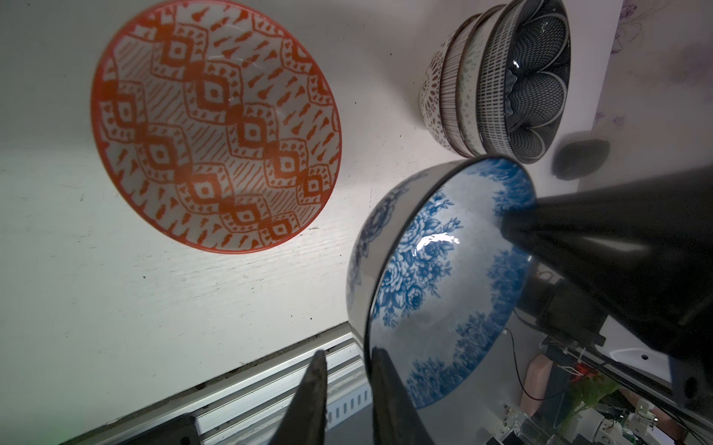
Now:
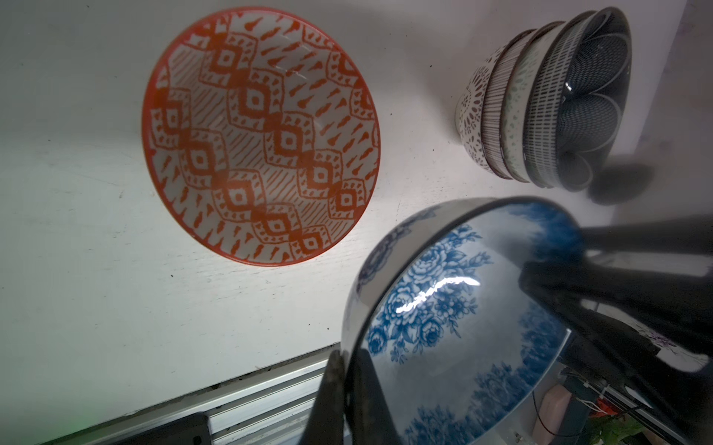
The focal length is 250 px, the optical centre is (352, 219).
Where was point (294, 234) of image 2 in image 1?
[263, 223]
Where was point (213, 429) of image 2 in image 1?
[201, 430]
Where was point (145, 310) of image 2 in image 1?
[119, 314]
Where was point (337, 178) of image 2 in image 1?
[304, 165]
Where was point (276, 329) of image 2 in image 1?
[258, 323]
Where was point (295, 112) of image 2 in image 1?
[256, 103]
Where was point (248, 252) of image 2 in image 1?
[216, 241]
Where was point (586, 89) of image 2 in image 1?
[533, 67]
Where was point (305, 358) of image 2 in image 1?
[291, 350]
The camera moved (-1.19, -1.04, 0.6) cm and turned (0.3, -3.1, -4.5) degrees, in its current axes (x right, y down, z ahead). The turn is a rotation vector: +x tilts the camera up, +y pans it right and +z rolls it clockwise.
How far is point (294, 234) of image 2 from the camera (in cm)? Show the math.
In image 1: (263, 223)
Lens distortion: small
Corrected for the turn = (263, 223) rotated by (-0.3, 3.1, 4.5) degrees = (278, 218)
Shift in x = 278 - 294 = -16 px
Pixels from centre = 278 - 352 = -74 px
Depth = (focal length * move right - pixels from centre * move ahead) / shift = (250 * (-1.19) - (-74) * 0.6) / (-16) = (-297.5 - (-44.4)) / (-16) = -253.1 / (-16) = 15.8 cm
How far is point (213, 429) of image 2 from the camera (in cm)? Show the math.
In image 1: (201, 430)
Lens distortion: small, but non-square pixels can throw off triangulation
Depth: about 23.8 cm
